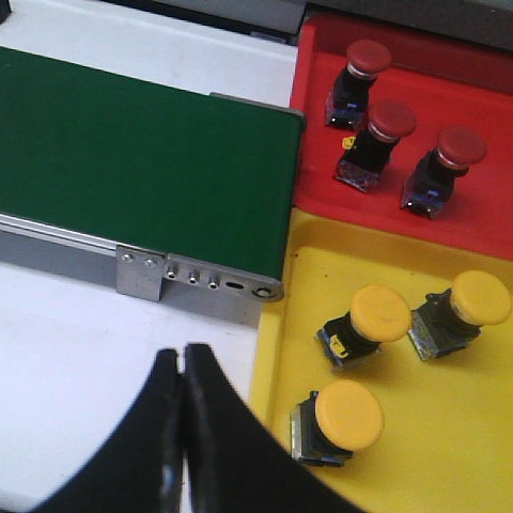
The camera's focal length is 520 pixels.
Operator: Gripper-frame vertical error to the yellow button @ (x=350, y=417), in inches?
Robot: Go 4.7 inches down.
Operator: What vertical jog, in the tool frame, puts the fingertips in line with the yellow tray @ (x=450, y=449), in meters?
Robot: You'd move 0.186 meters down.
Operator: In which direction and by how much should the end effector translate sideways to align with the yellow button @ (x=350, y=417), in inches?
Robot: My estimate is 3.5 inches to the right.
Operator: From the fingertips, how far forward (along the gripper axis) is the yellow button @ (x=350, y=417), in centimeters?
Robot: About 14.2 centimeters along the axis.
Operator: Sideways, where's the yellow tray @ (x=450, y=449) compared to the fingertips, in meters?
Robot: I'd say 0.179 meters to the right.
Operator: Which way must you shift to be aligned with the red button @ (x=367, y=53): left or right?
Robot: right
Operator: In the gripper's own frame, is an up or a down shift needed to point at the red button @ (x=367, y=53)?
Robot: Shift up.
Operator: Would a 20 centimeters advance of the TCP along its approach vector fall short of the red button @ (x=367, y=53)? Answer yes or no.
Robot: Yes
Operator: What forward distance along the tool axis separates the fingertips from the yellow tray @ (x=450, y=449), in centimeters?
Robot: The yellow tray @ (x=450, y=449) is 19.2 centimeters ahead.
